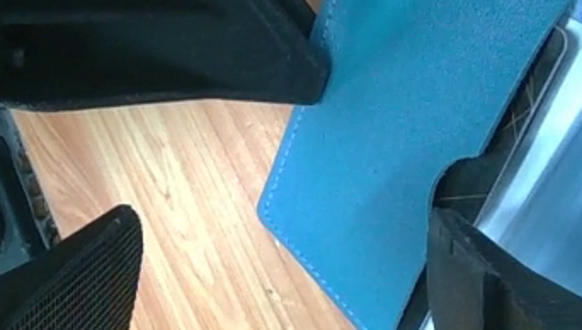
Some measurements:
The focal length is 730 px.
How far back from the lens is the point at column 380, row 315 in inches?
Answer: 7.1in
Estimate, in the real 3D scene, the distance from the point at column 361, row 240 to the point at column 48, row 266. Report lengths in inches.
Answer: 3.6in
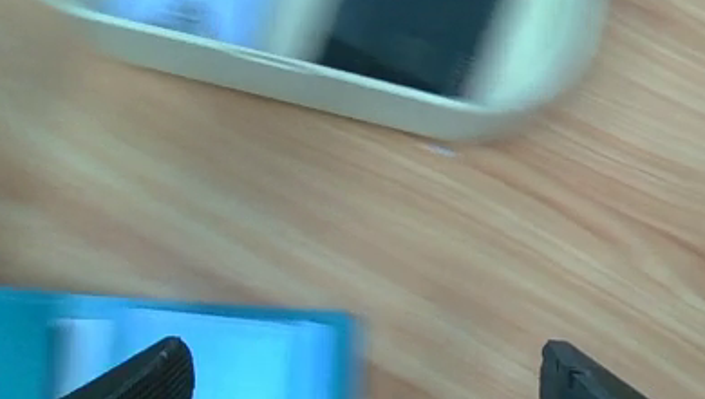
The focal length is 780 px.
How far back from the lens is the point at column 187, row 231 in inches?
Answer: 11.0in
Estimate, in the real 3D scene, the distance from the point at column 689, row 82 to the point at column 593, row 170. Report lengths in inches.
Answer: 2.0in
